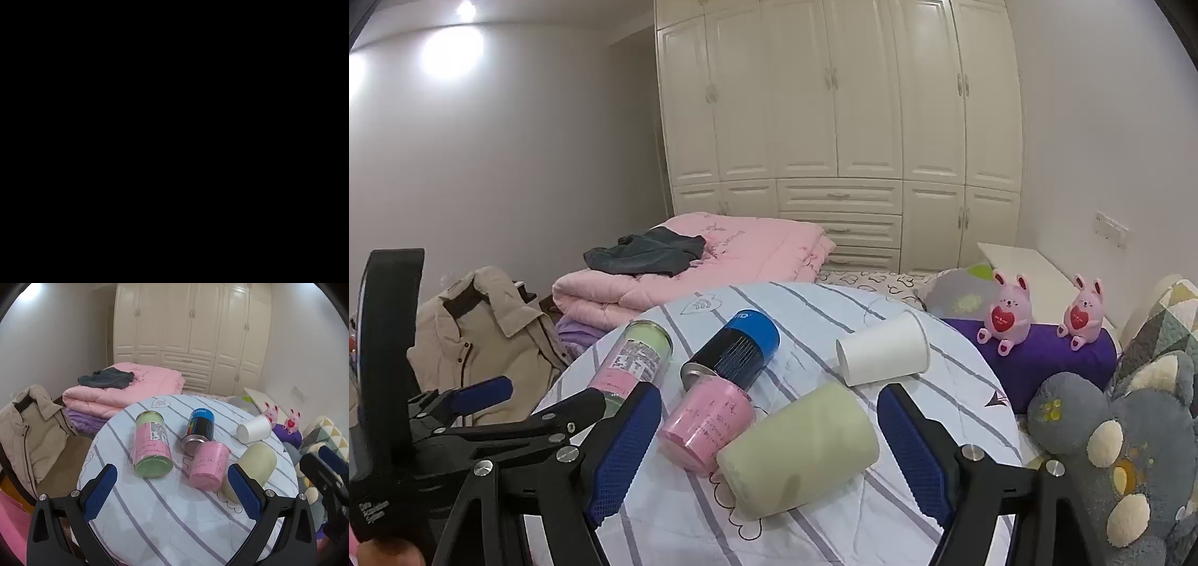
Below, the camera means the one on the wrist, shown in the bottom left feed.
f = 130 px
[request] How far is the pink-and-green jar at (152, 443) from me, looking through this camera?
[reply] Around 20.6cm.
[request] Does the pink-and-green jar at (152, 443) fit in 3cm of space side to side?
[reply] no
